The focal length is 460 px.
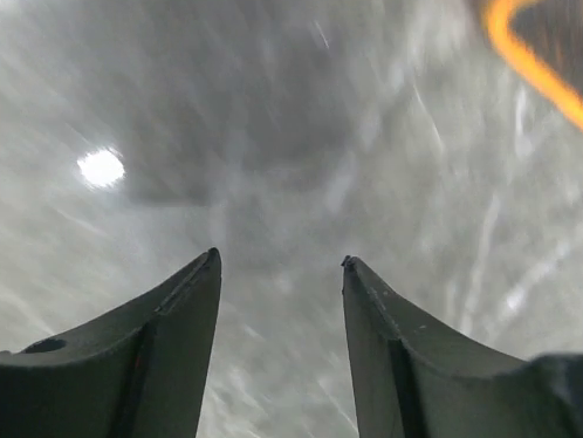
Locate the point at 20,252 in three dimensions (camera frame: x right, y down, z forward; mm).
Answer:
(-95, 12, 162)

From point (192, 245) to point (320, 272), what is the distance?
2.24 inches

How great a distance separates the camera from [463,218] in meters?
0.202

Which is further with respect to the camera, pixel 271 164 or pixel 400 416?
pixel 271 164

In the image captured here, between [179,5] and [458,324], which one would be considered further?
[458,324]

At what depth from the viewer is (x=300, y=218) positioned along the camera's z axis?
0.182m

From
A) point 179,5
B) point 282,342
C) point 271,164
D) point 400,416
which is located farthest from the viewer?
point 282,342

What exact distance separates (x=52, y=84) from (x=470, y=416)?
138mm

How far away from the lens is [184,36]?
0.136 meters

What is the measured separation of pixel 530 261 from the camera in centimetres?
22.9

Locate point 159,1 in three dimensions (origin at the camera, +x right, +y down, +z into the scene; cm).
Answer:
(-3.8, -6.2, 12.9)

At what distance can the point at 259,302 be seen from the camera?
0.659 feet

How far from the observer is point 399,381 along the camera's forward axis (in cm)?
6.8

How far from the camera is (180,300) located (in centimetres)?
10.2

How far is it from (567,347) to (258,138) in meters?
0.247

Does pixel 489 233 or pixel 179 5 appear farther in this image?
pixel 489 233

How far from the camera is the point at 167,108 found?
14.6cm

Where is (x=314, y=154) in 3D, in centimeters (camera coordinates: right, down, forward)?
(0.8, -2.4, 16.7)

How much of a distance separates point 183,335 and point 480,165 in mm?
141

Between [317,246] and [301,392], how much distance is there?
96 mm

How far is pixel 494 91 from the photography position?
17.1cm

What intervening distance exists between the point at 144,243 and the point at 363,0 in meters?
0.113

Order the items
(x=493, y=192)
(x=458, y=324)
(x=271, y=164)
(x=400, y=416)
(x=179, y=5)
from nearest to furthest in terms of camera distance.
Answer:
(x=400, y=416) → (x=179, y=5) → (x=271, y=164) → (x=493, y=192) → (x=458, y=324)
